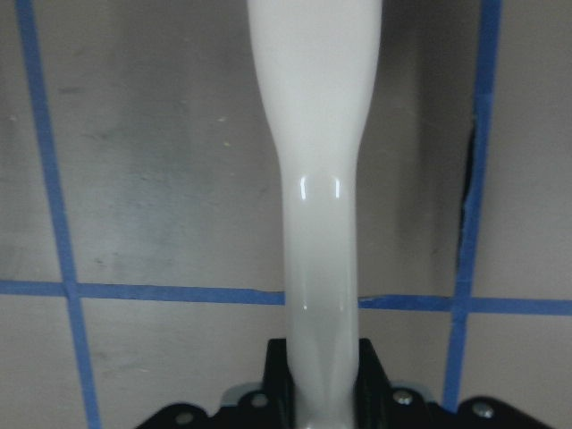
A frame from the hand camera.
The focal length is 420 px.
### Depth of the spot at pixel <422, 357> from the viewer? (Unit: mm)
The estimated depth of the spot at pixel <422, 357> from the camera is 255 mm.

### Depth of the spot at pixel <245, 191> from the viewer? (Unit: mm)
The estimated depth of the spot at pixel <245, 191> from the camera is 234 mm.

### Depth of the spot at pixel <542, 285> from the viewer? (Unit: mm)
The estimated depth of the spot at pixel <542, 285> from the camera is 235 mm.

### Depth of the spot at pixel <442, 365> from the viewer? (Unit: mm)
The estimated depth of the spot at pixel <442, 365> from the camera is 256 mm.

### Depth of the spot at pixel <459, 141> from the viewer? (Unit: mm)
The estimated depth of the spot at pixel <459, 141> from the camera is 214 mm.

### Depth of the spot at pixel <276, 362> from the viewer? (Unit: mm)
The estimated depth of the spot at pixel <276, 362> from the camera is 138 mm.

